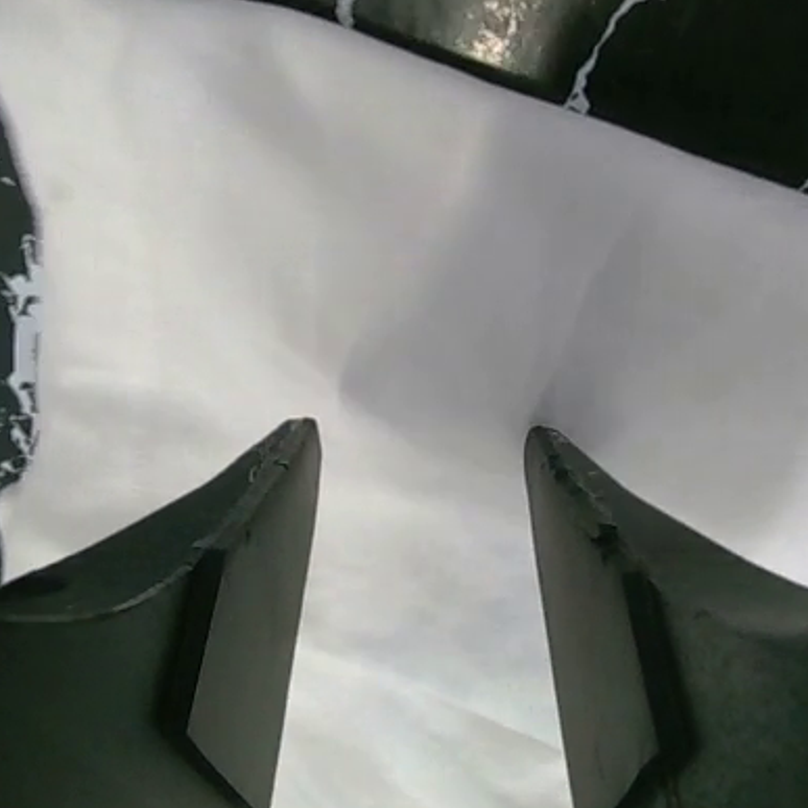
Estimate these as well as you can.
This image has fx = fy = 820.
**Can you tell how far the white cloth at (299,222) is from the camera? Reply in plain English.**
Somewhere near 14.6 centimeters.

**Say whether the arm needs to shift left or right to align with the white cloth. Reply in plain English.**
My answer: left.

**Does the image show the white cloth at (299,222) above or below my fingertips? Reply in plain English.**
The white cloth at (299,222) appears above the fingertips in the image.

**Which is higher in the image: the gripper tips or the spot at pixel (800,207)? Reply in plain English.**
In the image, the spot at pixel (800,207) appears higher than the gripper tips.

